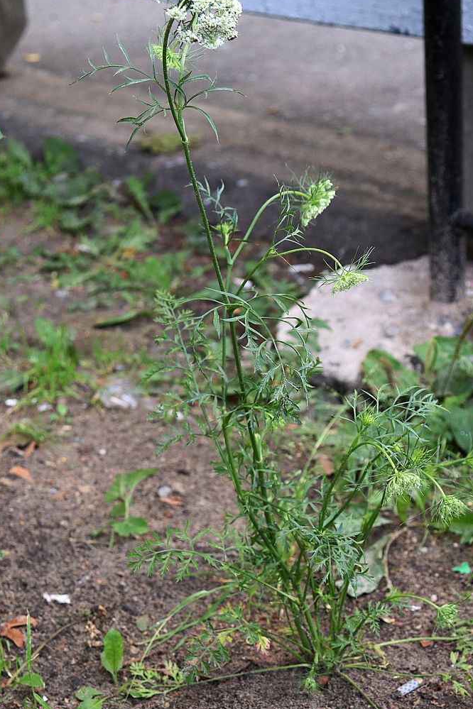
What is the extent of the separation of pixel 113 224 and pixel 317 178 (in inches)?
99.8

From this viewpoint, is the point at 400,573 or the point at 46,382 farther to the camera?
the point at 46,382

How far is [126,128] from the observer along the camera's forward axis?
464cm

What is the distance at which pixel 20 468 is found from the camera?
8.10 ft

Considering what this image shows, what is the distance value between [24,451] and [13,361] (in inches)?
20.1

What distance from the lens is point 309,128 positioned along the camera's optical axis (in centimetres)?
462

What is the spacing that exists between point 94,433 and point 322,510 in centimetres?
126

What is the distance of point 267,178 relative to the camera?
401 centimetres

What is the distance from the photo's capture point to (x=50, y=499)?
235 centimetres

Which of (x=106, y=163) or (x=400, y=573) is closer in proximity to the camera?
(x=400, y=573)

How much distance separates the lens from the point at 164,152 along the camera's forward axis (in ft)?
14.0

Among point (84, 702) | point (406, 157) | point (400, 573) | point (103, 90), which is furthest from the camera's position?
point (103, 90)

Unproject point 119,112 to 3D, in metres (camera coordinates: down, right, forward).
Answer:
(-1.39, -0.67, 4.89)

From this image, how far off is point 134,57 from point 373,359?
3913 mm

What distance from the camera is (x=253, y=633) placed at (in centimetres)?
168

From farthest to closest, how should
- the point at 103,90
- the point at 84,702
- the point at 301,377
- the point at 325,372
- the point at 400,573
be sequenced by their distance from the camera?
the point at 103,90 > the point at 325,372 > the point at 400,573 > the point at 84,702 > the point at 301,377

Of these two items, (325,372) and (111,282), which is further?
(111,282)

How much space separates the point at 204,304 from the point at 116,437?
2.65 feet

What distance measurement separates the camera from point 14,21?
17.7ft

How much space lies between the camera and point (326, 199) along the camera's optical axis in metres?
1.34

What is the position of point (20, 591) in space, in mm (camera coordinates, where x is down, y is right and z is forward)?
(561, -511, 2048)

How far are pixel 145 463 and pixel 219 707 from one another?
0.89 m

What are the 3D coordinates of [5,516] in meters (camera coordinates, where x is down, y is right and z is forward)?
(0.43, -0.61, 2.27)
